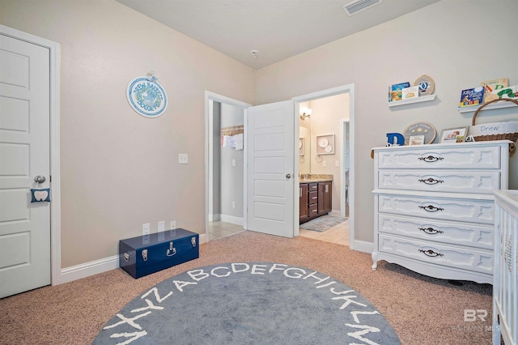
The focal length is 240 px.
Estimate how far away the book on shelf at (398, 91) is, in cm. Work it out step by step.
Endpoints: (389, 87), (410, 86)
True size: about 23.4 cm
Size in the image = sqrt((410 - 389)^2 + (87 - 86)^2) = 21 px
Depth = focal length * true size / size in the image = 240 * 23.4 / 21 = 267.4 cm
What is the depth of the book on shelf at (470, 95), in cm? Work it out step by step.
Endpoints: (460, 98), (484, 95)
True size: about 22.7 cm
Size in the image = sqrt((484 - 460)^2 + (98 - 95)^2) = 24 px
Depth = focal length * true size / size in the image = 240 * 22.7 / 24 = 227.0 cm
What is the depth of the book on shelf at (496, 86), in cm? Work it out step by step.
Endpoints: (480, 85), (509, 81)
True size: about 26.6 cm
Size in the image = sqrt((509 - 480)^2 + (85 - 81)^2) = 29 px
Depth = focal length * true size / size in the image = 240 * 26.6 / 29 = 220.1 cm
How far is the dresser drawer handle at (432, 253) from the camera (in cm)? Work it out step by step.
Endpoints: (419, 252), (443, 254)
True size: about 20.7 cm
Size in the image = sqrt((443 - 419)^2 + (254 - 252)^2) = 24 px
Depth = focal length * true size / size in the image = 240 * 20.7 / 24 = 207.0 cm
